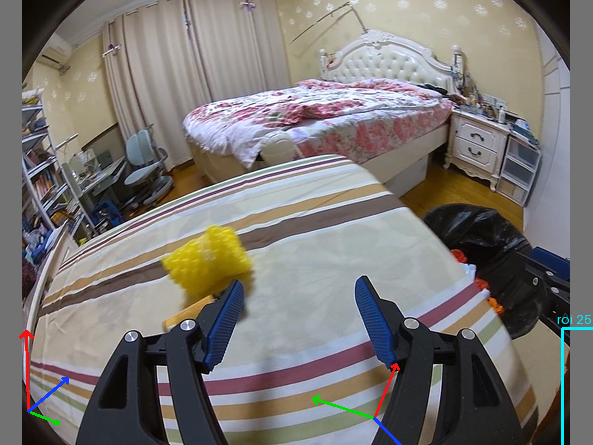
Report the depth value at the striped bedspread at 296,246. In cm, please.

Around 20.4 cm.

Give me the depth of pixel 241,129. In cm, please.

Around 59.2 cm.

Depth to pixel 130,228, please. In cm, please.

Around 30.1 cm.

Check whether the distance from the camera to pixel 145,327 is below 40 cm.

Yes.

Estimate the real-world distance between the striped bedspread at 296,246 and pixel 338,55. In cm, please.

Around 288.7 cm.

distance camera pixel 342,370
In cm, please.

Around 11.2 cm.

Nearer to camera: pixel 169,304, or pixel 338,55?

Pixel 169,304.

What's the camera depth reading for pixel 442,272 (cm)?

Around 15.5 cm.

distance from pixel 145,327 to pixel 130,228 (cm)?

Around 24.5 cm.

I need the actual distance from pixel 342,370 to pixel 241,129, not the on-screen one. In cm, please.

Around 66.4 cm.

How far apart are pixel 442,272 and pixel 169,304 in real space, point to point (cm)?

Around 25.9 cm.

